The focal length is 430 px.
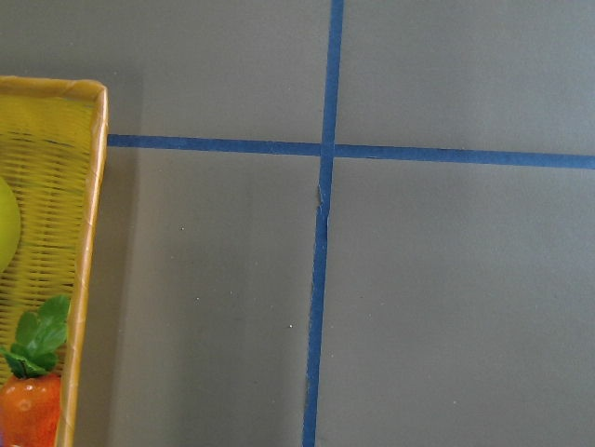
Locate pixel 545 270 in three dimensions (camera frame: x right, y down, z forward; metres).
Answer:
(0.189, 0.037, 0.329)

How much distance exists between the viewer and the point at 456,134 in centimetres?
33.7

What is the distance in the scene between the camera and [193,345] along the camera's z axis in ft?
1.135

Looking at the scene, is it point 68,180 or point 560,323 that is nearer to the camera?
point 560,323

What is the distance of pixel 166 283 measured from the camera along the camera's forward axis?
349 mm

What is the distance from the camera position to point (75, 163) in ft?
1.148

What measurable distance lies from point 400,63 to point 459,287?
0.597 feet

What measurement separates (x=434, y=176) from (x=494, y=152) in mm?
49

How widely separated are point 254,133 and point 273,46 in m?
0.073

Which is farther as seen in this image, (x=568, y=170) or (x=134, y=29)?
(x=134, y=29)

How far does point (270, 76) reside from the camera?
350 mm

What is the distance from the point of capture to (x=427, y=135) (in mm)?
339

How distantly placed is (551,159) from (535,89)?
56mm

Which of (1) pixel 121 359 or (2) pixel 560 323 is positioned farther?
(1) pixel 121 359

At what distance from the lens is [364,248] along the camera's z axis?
0.340 m

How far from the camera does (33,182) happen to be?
352mm

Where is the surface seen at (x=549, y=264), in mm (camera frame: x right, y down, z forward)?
(193, 32, 329)

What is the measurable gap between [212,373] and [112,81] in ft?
0.836

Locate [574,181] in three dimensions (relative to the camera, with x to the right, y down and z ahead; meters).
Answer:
(0.212, -0.031, 0.330)

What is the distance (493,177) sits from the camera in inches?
13.16

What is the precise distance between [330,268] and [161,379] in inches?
6.42
